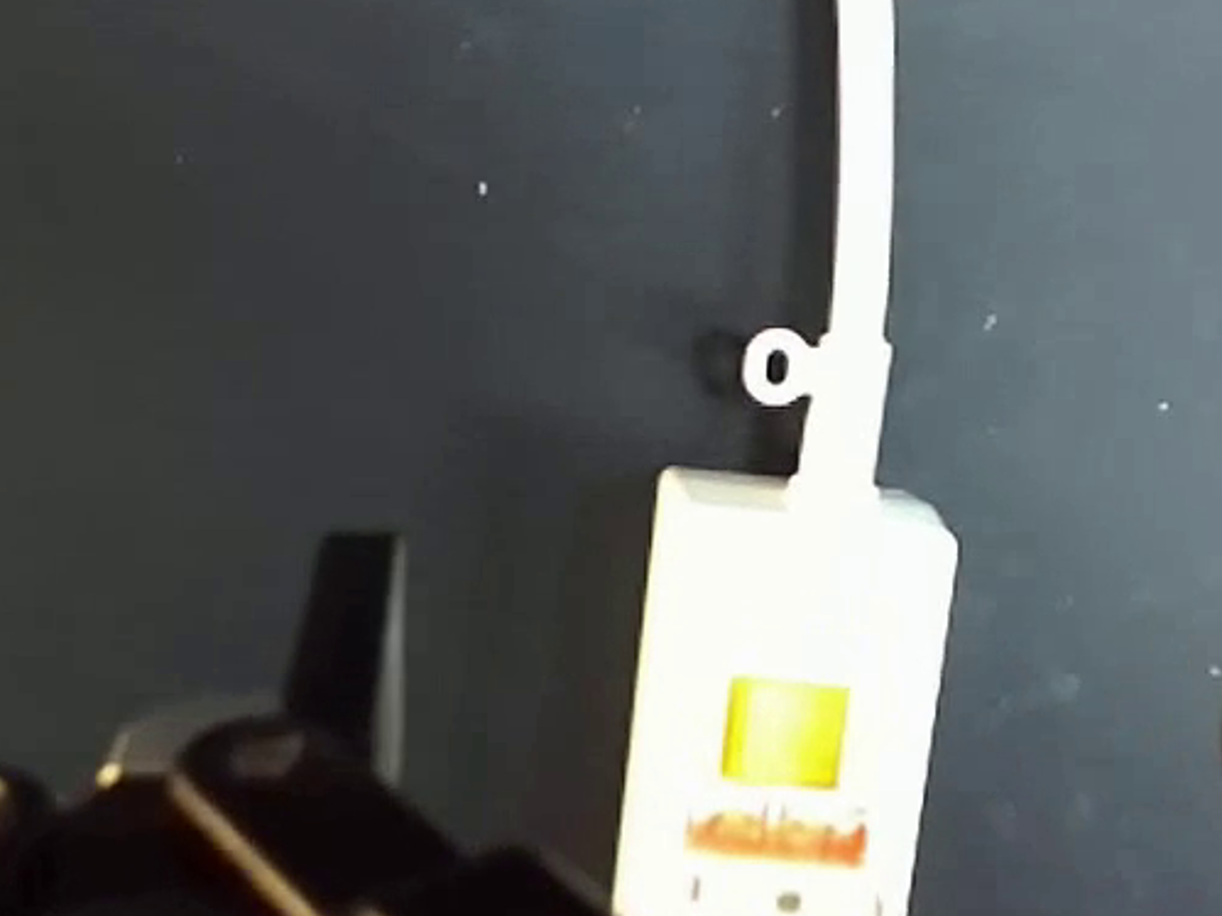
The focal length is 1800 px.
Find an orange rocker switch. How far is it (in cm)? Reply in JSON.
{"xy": [784, 731], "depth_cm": 32.0}
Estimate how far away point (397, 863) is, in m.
0.11
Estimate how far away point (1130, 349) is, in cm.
33.9
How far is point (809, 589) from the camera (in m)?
0.32
